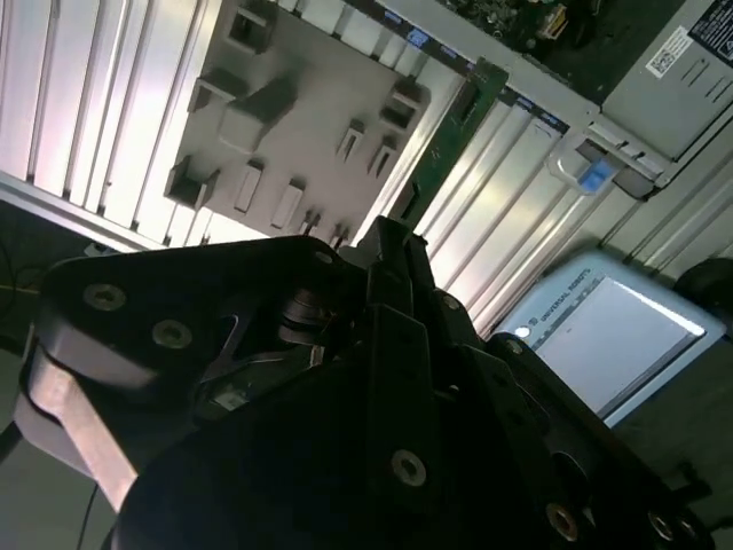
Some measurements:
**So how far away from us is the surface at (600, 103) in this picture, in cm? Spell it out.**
Twenty-eight centimetres.

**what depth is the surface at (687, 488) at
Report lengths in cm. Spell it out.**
Two hundred one centimetres.

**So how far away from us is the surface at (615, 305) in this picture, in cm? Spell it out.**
Fifty-one centimetres.

